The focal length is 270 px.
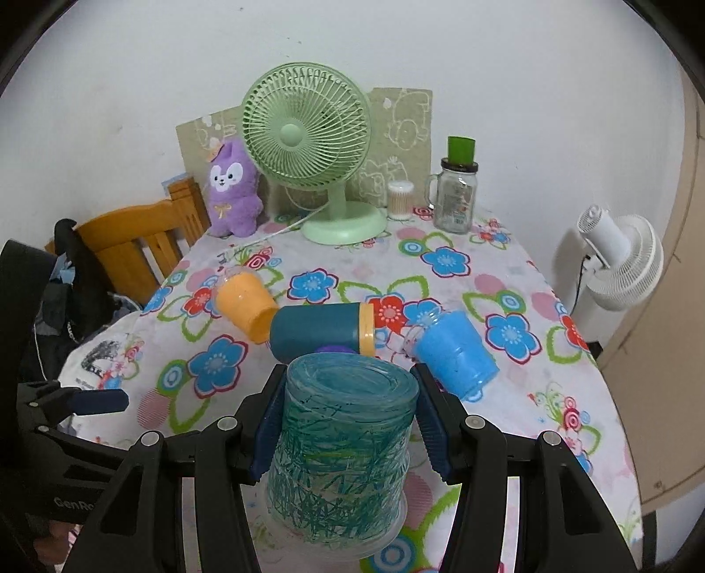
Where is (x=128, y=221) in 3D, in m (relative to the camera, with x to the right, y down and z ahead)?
(-0.655, -0.236, 0.574)

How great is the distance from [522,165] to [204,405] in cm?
77.9

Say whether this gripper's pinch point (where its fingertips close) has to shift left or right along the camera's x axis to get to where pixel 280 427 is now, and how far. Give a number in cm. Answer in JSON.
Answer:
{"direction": "left", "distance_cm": 2.7}

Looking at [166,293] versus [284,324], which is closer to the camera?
[284,324]

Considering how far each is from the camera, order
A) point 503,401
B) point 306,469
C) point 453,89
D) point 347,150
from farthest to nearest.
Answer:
1. point 453,89
2. point 347,150
3. point 503,401
4. point 306,469

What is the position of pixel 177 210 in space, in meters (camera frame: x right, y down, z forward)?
(-0.438, -0.231, 0.560)

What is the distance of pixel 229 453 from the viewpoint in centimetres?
6.4

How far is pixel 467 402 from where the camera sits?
242 mm

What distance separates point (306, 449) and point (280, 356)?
0.204 m

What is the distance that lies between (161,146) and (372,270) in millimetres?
633

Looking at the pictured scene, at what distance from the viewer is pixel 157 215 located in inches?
22.45

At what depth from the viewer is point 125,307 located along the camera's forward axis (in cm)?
74.8

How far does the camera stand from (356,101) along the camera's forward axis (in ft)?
0.953

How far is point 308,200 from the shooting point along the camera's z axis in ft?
1.997

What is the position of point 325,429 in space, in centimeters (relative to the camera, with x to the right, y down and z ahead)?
(-0.8, 4.2, 8.2)

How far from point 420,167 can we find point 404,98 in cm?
16.6

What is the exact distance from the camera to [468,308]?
0.341 metres

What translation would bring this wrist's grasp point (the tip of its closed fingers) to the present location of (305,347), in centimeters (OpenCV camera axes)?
(-4.5, 0.9, 13.5)

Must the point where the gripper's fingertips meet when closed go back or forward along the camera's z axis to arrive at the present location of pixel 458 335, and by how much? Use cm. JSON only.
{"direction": "forward", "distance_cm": 10.3}

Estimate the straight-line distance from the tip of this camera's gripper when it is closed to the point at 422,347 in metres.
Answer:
0.136

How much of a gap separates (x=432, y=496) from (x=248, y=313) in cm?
26.6

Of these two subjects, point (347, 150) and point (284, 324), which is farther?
point (347, 150)

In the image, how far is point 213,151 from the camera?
0.504m

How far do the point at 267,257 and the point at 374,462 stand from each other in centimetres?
44.6

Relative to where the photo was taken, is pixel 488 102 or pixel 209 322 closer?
pixel 209 322

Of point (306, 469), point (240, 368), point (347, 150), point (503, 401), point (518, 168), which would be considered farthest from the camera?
point (518, 168)

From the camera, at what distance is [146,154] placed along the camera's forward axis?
49.3 centimetres
